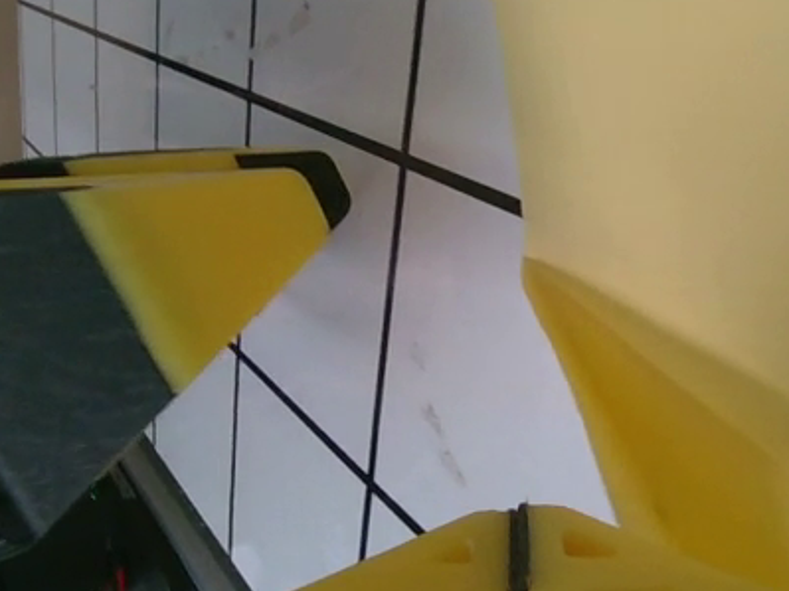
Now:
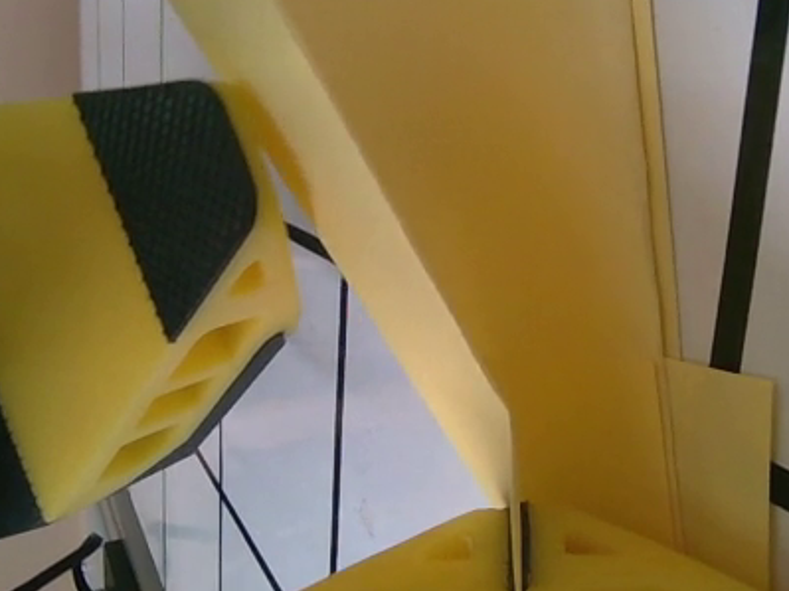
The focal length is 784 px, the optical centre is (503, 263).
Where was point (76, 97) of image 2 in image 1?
moved
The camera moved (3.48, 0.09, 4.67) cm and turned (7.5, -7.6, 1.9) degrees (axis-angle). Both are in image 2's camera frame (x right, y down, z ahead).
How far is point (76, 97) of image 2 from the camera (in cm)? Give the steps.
In image 1: it moved, so can't triangulate
Estimated depth ≈ 8.5 cm
